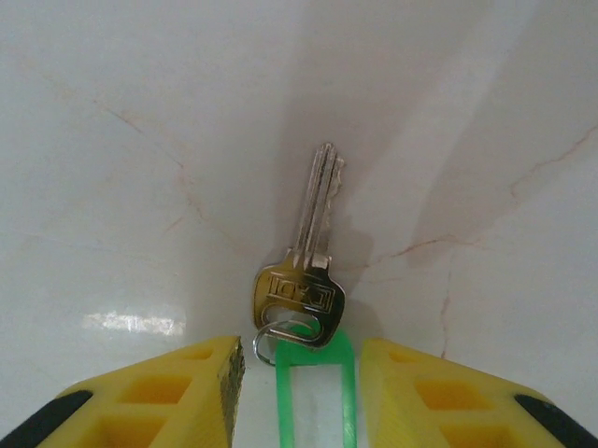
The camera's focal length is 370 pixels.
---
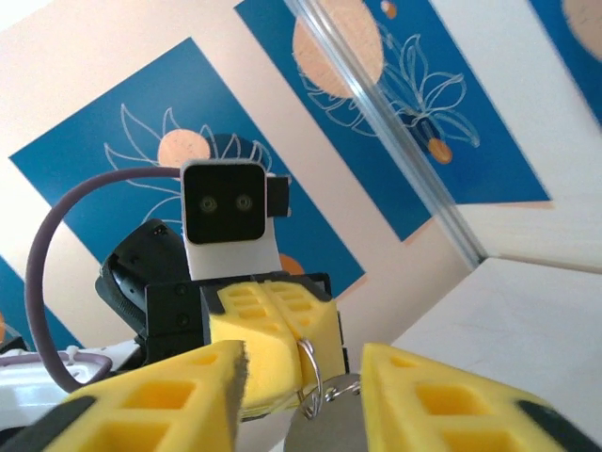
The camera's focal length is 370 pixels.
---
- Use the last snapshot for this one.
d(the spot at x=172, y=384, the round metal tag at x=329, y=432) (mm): 63
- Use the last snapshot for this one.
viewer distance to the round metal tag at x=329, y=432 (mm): 113
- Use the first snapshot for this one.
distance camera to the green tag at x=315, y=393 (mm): 105
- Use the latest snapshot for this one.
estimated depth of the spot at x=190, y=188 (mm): 182
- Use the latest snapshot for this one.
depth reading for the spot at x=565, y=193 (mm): 549
